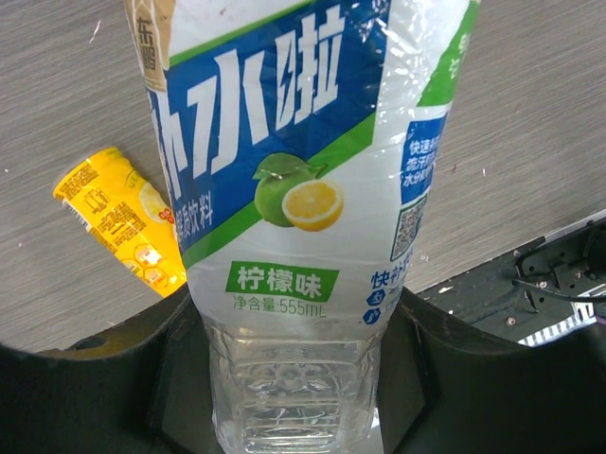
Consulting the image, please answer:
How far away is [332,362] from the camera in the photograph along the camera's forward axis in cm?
9.3

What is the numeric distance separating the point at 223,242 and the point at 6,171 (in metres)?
0.396

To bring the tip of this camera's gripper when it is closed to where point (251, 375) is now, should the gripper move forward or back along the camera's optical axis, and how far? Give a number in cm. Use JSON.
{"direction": "back", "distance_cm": 5.3}

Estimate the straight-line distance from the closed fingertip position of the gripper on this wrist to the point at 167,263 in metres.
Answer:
0.210

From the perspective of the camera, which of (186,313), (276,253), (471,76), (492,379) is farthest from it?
(471,76)

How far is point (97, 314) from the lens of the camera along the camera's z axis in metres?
0.381

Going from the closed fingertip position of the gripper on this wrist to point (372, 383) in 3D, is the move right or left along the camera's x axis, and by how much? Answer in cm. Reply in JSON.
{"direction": "right", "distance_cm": 2.2}

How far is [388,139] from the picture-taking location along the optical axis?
0.206ft

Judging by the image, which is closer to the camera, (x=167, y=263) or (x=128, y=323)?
(x=128, y=323)

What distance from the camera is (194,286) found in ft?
0.284

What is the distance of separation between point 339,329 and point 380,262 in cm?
2.0

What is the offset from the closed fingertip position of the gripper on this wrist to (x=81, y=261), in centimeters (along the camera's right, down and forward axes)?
(-22.2, 1.5, 22.4)

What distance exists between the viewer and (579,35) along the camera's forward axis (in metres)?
0.401

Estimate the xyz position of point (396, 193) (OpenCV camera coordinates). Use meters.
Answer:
(0.017, -0.007, 0.068)

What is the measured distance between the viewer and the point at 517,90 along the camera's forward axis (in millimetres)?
401

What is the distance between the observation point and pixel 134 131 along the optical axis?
1.196 ft

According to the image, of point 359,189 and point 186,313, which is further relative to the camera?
point 186,313

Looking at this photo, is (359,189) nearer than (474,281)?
Yes

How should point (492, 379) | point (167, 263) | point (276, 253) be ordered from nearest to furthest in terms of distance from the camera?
point (492, 379)
point (276, 253)
point (167, 263)

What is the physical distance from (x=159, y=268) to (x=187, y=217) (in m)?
0.270

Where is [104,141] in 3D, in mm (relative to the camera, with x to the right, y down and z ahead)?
(-196, -86, 363)

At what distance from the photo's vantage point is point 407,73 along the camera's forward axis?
2.27 inches

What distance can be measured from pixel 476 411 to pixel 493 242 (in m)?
0.408

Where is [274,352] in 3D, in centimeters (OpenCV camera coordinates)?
(-0.7, 3.0, 9.1)

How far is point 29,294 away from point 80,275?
54 millimetres

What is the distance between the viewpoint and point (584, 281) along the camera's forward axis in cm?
42.6

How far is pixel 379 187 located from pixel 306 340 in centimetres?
4.2
